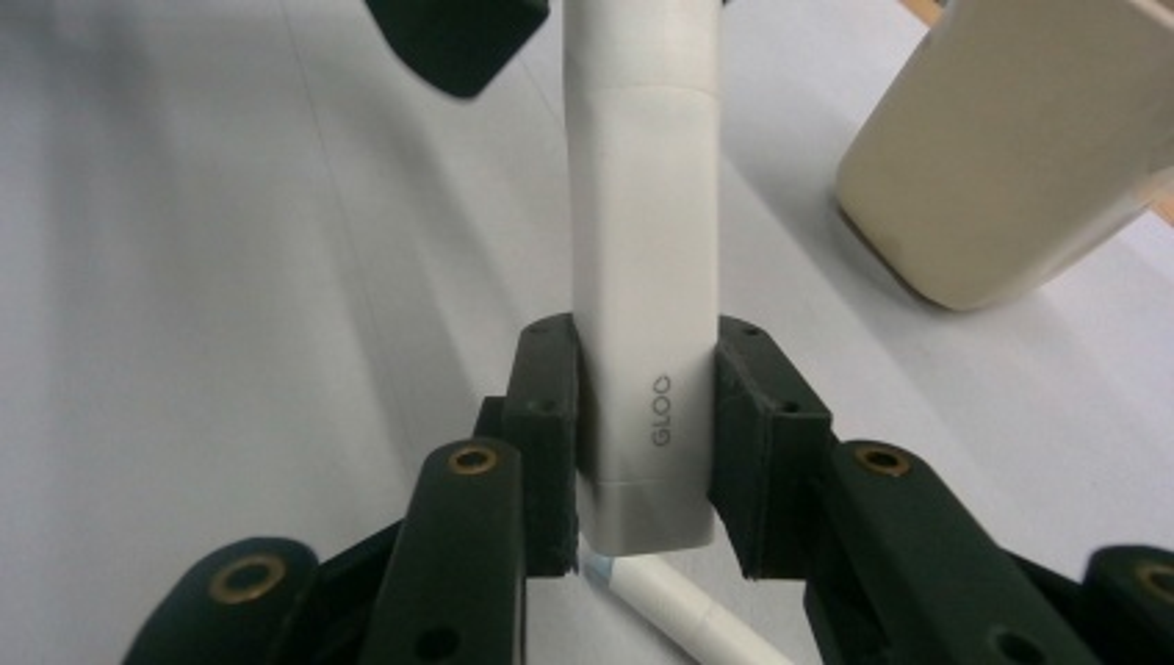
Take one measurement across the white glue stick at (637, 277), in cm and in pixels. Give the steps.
Actual size ≈ 1.9 cm
Opposite edges: (574, 277), (718, 277)
Size in the image = 718 − 574 = 144 px
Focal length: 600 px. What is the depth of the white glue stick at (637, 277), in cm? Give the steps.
Depth = focal length × actual size / size in the image = 600 × 1.9 / 144 = 7.9 cm
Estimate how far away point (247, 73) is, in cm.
22.3
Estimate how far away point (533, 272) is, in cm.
19.8
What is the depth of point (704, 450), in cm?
8.4
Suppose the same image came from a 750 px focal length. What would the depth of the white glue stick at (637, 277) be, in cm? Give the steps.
Depth = focal length × actual size / size in the image = 750 × 1.9 / 144 = 9.9 cm
